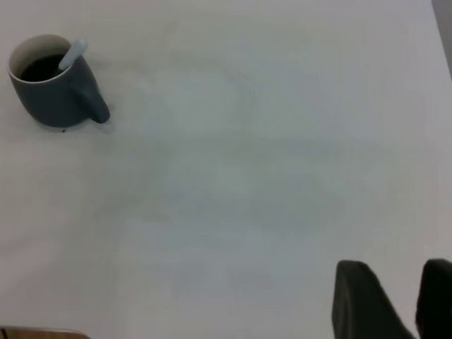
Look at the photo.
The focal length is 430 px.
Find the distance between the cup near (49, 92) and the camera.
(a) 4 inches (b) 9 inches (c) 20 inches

(c)

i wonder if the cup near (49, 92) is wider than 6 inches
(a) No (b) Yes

(a)

